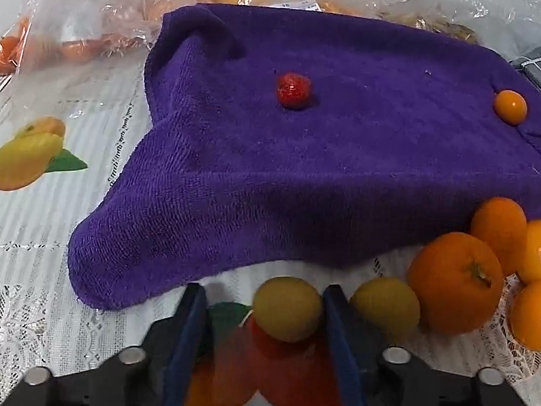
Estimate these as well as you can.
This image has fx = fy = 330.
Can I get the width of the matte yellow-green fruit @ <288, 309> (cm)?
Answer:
It's about 2.4 centimeters across.
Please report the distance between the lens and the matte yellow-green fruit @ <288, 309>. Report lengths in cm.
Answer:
Its depth is about 10.6 centimeters.
